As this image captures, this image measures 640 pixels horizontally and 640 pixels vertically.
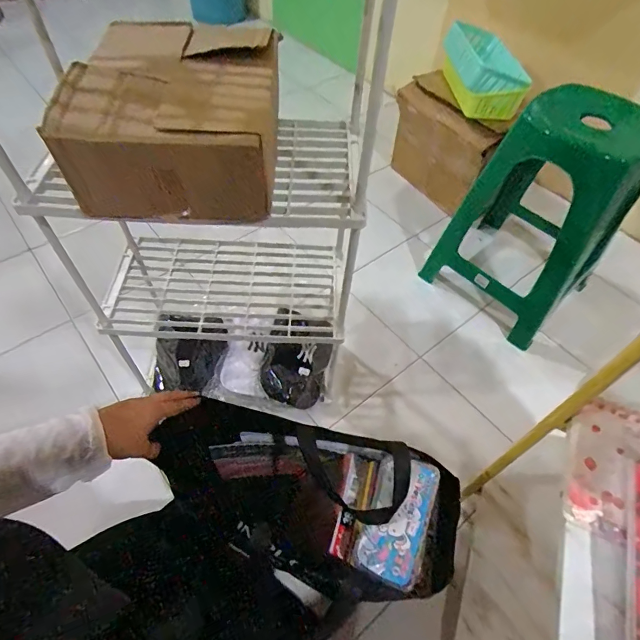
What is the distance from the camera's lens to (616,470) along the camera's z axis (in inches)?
17.07

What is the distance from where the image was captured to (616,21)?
58.18 inches

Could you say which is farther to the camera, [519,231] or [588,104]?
[519,231]

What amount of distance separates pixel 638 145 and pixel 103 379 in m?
1.222

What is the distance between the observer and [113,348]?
0.984 m

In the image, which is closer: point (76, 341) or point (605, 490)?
point (605, 490)

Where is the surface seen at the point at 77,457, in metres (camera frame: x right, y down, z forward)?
(-0.251, 0.142, 0.435)

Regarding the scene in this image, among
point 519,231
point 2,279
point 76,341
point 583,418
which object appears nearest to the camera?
point 583,418

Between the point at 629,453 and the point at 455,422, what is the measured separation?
467mm

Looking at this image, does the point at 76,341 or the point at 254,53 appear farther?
the point at 76,341

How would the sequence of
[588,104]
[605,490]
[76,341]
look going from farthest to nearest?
[76,341] > [588,104] > [605,490]

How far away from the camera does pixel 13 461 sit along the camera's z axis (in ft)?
1.342

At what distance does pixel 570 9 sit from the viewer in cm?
150.8

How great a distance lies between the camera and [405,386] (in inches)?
37.58

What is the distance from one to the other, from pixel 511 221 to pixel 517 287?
0.253 meters

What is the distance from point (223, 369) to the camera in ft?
2.995

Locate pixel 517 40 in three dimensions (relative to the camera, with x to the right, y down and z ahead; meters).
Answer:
(0.758, -1.071, 1.613)

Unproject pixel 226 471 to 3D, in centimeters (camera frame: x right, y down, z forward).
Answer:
(-16.7, 27.0, 75.0)

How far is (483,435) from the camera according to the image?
86.8 centimetres

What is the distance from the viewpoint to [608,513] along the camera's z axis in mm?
405

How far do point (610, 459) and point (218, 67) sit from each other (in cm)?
60.3

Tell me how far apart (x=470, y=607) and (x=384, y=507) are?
20.3 cm

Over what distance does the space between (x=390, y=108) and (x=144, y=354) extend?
4.239 ft
